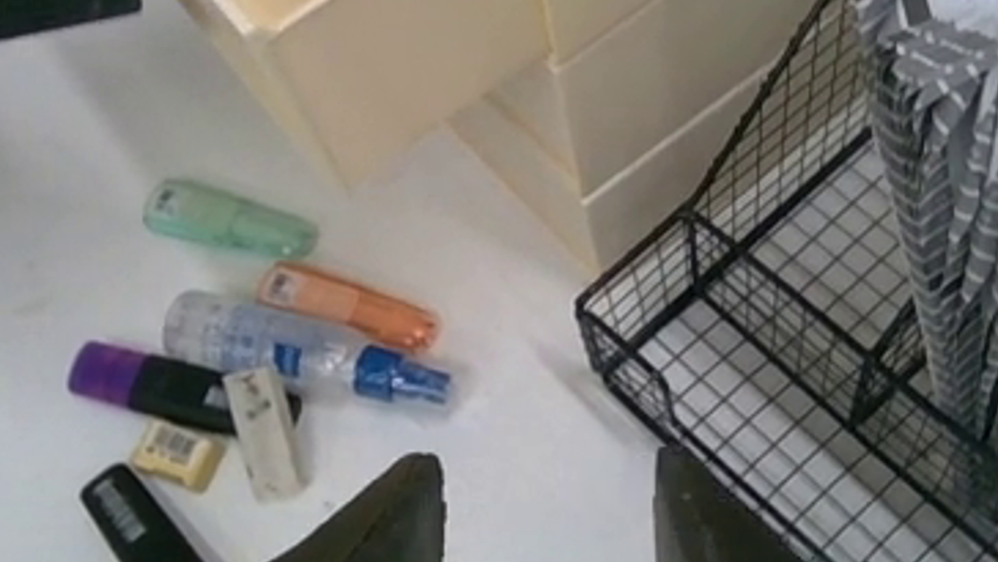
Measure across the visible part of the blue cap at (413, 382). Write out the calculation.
Physical size ≈ 3.9 cm
Edge pixels: (357, 368), (448, 391)
Apparent size = sqrt((448 - 357)^2 + (391 - 368)^2) = 94 px
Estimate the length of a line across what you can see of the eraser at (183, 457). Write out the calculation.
Physical size ≈ 3.4 cm
Edge pixels: (142, 442), (214, 468)
Apparent size = sqrt((214 - 142)^2 + (468 - 442)^2) = 77 px
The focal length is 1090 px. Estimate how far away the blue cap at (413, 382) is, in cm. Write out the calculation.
Distance from the camera = focal length * physical size / apparent size = 1090 * 3.9 / 94 = 45.2 cm
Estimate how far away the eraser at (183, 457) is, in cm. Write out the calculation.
Distance from the camera = focal length * physical size / apparent size = 1090 * 3.4 / 77 = 48.1 cm
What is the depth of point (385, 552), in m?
0.11
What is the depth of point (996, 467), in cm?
35.9
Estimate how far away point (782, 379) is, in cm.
45.7
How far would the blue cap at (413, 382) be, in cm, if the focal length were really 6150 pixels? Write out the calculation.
Distance from the camera = focal length * physical size / apparent size = 6150 * 3.9 / 94 = 255.2 cm
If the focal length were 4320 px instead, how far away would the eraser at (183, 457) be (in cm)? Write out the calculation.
Distance from the camera = focal length * physical size / apparent size = 4320 * 3.4 / 77 = 190.8 cm
